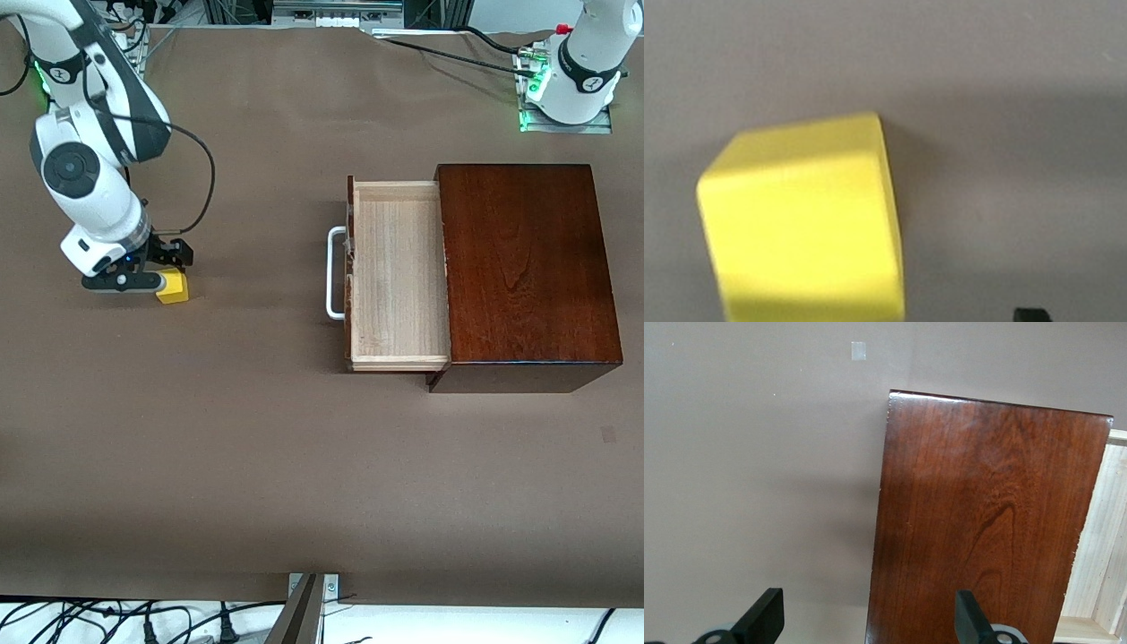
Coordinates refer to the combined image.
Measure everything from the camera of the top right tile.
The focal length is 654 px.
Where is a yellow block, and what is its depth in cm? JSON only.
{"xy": [807, 230], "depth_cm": 16.6}
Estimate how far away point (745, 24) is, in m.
0.21
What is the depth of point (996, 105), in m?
0.21
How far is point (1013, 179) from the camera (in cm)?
21.6
